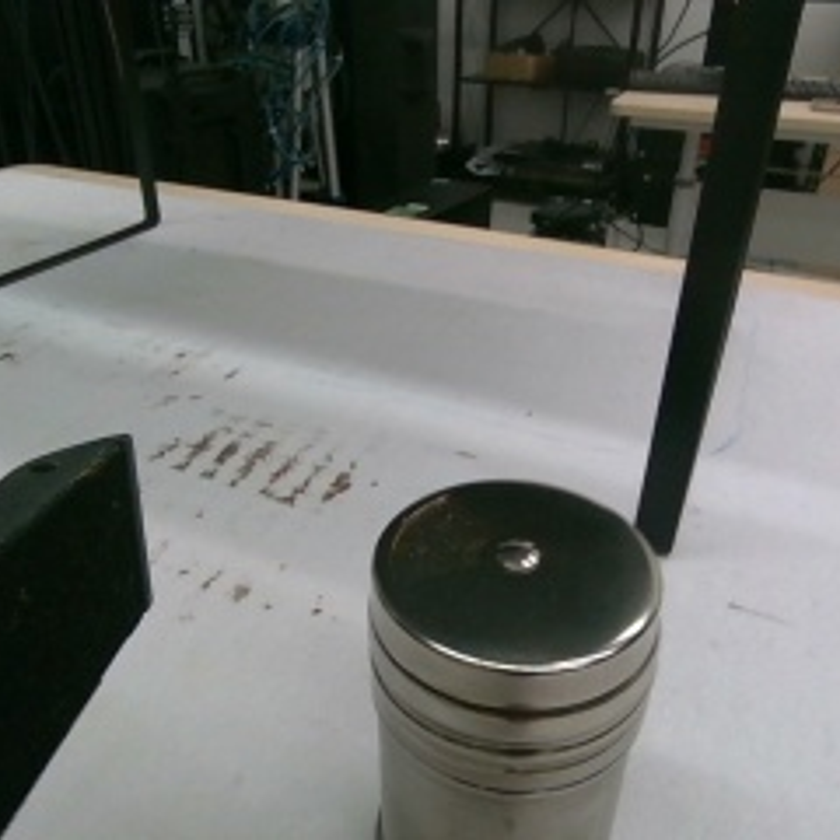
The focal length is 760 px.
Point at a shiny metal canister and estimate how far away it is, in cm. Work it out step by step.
Position in the image: (512, 607)
Opposite edges: (372, 661), (656, 661)
Apparent size = 656 - 372 = 284 px
True size ~ 3.8 cm
Distance = focal length * true size / apparent size = 760 * 3.8 / 284 = 10.2 cm
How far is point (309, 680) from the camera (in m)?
0.184
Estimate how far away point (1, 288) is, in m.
0.401
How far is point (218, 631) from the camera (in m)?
0.198
